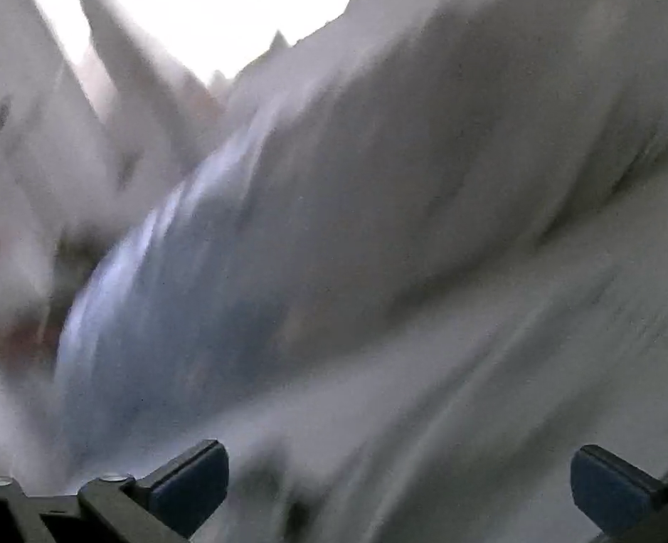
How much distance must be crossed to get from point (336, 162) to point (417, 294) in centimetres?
18.4

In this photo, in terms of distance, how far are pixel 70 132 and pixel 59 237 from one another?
1.040 ft

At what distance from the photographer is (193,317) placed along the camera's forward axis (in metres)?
0.717

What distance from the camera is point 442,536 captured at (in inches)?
10.70

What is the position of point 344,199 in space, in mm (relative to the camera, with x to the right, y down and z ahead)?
(12, -84, 622)

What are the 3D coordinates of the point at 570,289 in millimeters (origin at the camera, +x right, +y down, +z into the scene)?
(202, 13, 427)

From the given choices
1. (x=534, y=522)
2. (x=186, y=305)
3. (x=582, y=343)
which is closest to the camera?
(x=534, y=522)

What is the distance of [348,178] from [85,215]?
1200 millimetres

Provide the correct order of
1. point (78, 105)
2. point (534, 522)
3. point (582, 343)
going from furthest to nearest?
point (78, 105), point (582, 343), point (534, 522)

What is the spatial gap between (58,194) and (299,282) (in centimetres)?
123.3

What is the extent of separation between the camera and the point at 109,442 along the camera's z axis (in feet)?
2.850

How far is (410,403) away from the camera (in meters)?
0.424

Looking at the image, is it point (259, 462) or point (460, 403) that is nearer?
point (460, 403)

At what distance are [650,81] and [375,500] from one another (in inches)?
21.10

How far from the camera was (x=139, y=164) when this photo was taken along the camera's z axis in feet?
4.297

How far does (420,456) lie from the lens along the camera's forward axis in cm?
35.5

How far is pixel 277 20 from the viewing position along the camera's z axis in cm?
126.5

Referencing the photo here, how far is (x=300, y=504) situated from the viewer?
386mm

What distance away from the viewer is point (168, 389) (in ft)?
2.557

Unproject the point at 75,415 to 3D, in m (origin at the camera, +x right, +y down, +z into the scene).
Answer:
(-0.487, 0.254, 0.881)

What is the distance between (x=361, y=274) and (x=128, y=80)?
97.1 cm

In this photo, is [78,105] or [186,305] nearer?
[186,305]

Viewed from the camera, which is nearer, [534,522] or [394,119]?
[534,522]
